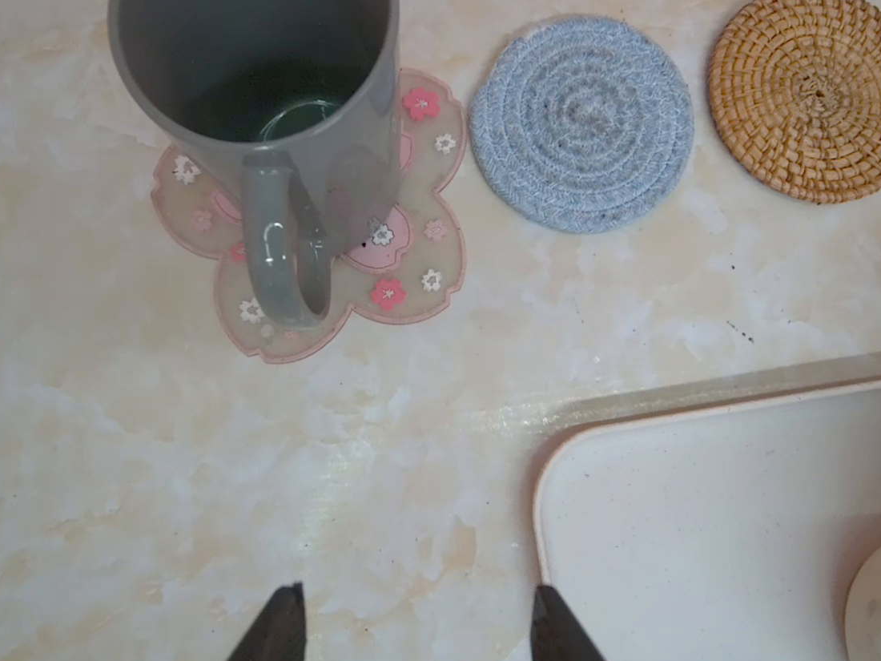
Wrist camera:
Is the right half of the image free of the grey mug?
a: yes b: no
a: yes

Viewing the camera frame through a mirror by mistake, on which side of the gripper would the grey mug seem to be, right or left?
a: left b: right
b: right

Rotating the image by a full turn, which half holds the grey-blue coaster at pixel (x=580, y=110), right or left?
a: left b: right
b: right

